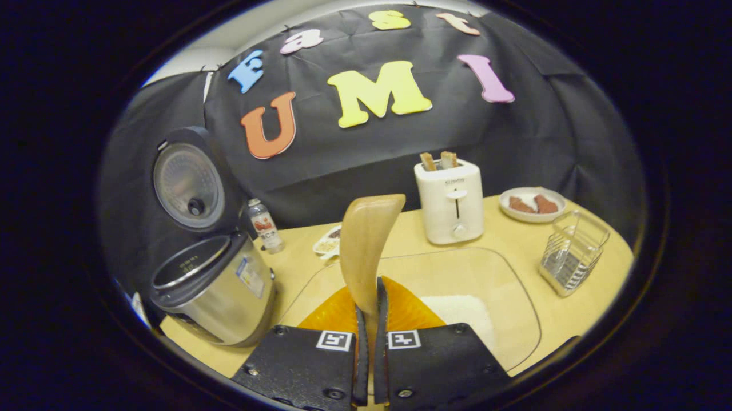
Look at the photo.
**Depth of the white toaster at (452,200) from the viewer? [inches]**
12.1 in

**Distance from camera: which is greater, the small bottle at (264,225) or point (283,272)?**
The small bottle at (264,225)

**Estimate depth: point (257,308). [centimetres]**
21.0 cm

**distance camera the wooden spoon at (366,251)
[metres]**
0.088 m

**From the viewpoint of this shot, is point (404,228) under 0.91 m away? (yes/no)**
Yes

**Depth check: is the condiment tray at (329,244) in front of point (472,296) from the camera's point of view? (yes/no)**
No

